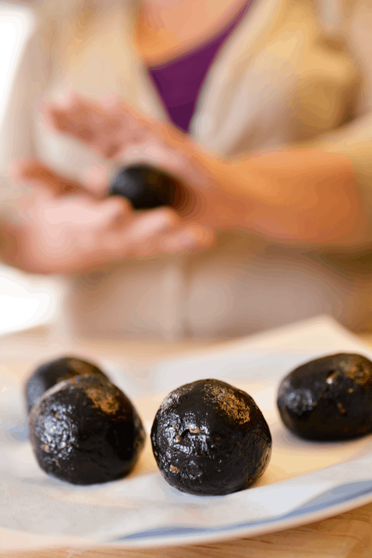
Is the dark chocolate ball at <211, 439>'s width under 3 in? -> Yes.
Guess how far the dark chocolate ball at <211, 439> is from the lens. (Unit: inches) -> 10.8
